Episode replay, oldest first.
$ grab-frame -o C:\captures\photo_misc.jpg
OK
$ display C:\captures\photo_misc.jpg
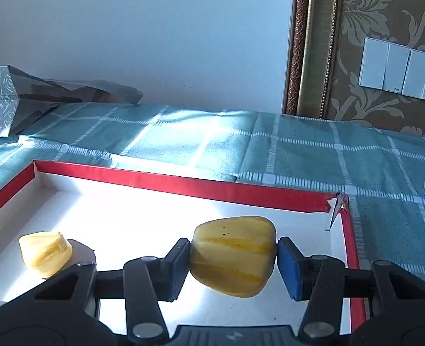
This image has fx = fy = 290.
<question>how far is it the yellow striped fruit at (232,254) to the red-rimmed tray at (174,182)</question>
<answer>Roughly 143 millimetres.</answer>
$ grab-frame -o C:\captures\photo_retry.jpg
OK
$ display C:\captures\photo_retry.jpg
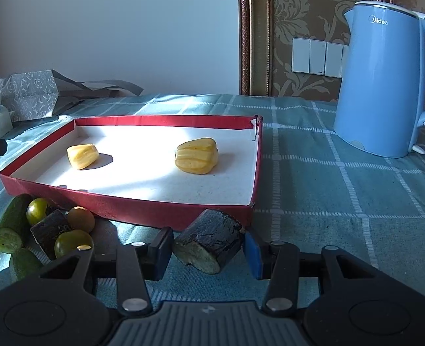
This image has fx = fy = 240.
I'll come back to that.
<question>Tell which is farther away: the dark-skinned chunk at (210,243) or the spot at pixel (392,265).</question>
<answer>The spot at pixel (392,265).</answer>
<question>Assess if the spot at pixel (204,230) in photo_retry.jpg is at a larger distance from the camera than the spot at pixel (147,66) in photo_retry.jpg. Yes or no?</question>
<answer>No.</answer>
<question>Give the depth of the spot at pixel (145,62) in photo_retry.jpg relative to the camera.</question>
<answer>Roughly 690 millimetres.</answer>
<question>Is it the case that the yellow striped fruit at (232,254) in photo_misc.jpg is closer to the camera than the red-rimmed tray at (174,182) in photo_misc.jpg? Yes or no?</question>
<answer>Yes.</answer>
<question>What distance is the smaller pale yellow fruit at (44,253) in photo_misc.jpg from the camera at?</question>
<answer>Roughly 183 millimetres.</answer>
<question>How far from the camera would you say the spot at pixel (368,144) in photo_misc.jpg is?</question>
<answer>Roughly 371 millimetres.</answer>
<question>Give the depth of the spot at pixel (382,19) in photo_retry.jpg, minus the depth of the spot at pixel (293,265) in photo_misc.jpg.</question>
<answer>132 millimetres.</answer>
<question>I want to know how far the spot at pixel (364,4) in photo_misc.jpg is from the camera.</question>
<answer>Roughly 380 millimetres.</answer>
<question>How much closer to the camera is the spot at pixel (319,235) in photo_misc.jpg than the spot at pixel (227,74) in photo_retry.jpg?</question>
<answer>437 millimetres.</answer>
